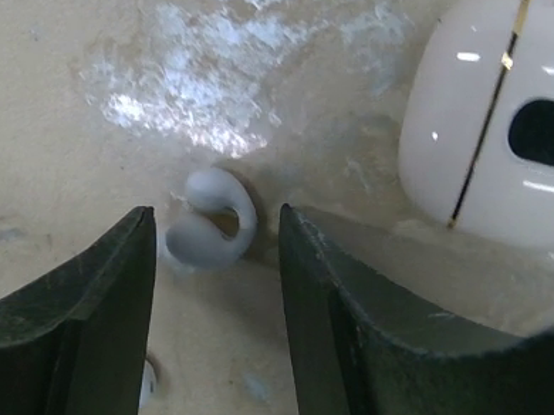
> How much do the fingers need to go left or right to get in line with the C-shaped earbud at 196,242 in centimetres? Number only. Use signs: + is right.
-0.5
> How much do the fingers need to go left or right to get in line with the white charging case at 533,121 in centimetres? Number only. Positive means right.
6.0
